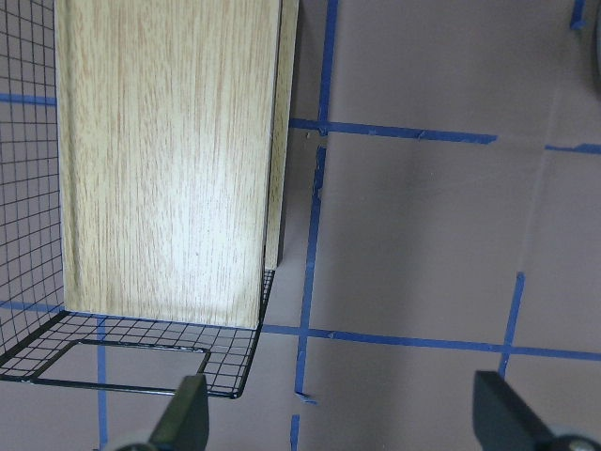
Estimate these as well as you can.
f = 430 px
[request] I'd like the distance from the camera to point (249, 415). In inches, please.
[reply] 21.3 in.
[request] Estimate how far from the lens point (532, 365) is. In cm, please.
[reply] 51.8 cm.
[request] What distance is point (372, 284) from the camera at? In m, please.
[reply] 0.500 m.
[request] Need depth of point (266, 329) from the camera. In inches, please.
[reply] 20.2 in.
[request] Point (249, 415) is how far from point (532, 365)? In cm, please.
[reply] 34.9 cm.
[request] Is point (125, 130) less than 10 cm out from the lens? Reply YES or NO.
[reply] NO.
